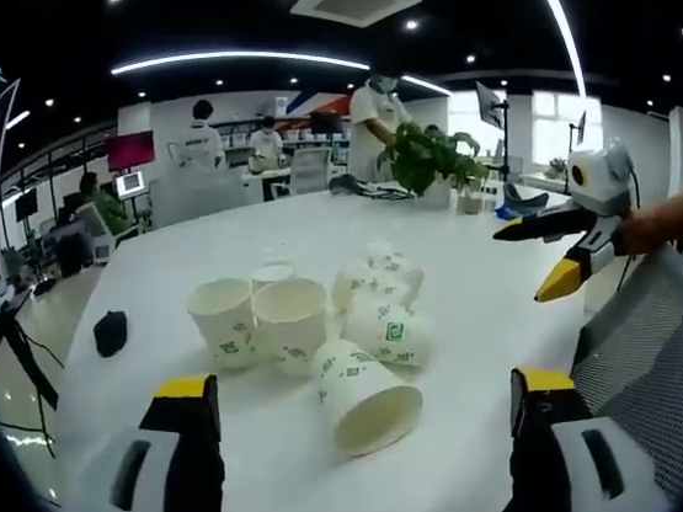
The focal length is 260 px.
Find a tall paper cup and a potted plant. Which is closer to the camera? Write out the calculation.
Tall paper cup: at (355, 278), depth ≈ 31.2 cm
Potted plant: at (426, 163), depth ≈ 79.6 cm
Comparison: 31.2 < 79.6
Closer to the camera: tall paper cup
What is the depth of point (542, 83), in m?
3.460
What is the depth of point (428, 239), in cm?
61.1
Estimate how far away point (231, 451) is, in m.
0.152
